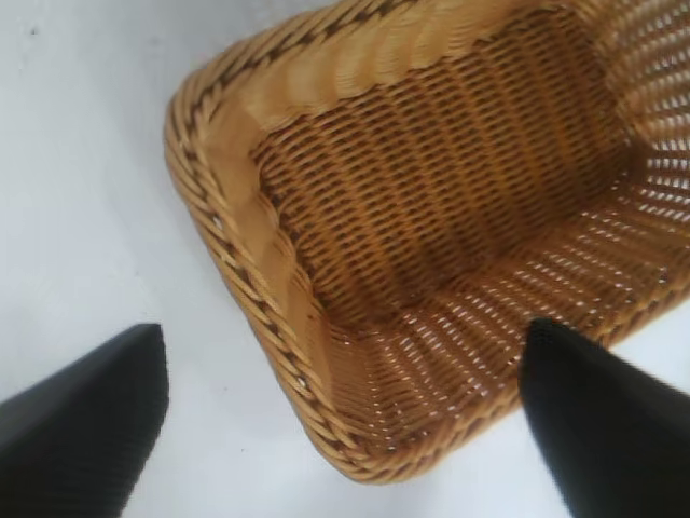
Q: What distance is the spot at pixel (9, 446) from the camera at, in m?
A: 0.071
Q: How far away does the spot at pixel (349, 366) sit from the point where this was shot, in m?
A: 0.274
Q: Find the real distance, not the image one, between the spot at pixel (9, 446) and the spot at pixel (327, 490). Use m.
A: 0.285
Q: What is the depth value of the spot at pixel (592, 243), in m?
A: 0.307
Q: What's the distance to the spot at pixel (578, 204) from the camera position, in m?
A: 0.328
